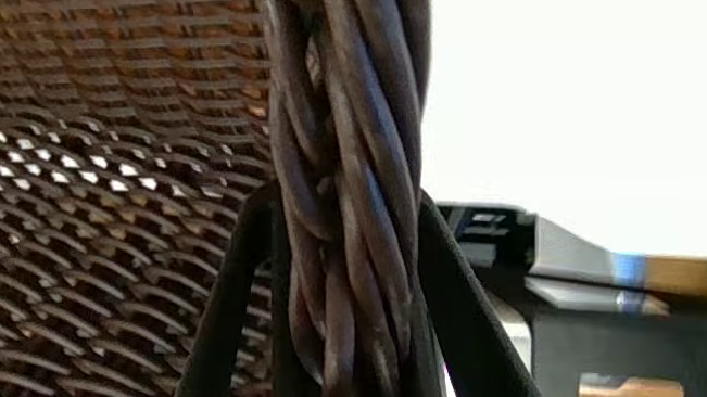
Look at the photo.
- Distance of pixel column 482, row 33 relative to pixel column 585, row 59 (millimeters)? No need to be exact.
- roughly 50 mm
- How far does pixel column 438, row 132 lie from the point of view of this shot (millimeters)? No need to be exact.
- roughly 388 mm
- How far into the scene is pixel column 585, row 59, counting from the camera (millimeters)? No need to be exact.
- roughly 356 mm
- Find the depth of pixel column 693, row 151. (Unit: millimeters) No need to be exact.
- roughly 366 mm
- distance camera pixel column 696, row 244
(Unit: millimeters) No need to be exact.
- roughly 385 mm
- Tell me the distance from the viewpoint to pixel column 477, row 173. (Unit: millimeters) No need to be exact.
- roughly 394 mm
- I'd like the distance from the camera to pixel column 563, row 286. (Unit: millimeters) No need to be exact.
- roughly 400 mm
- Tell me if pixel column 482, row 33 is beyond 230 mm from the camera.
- yes
